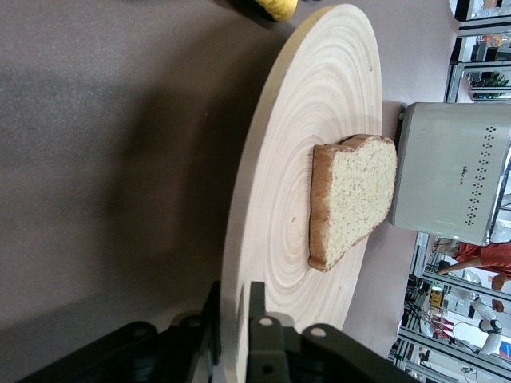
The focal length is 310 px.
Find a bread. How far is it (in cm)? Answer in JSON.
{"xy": [354, 171], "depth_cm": 27.2}
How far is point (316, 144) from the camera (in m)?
0.248
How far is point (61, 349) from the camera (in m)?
0.127
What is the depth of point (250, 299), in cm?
14.3
